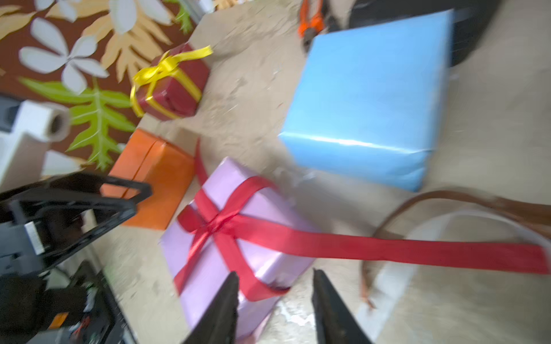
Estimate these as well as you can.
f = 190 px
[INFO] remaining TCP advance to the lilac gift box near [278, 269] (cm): 5.2
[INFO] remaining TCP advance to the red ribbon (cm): 8.7
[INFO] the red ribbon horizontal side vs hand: left
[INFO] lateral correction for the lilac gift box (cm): 0.3 right
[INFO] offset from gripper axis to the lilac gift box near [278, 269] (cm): 0.3 right; 5.8 down
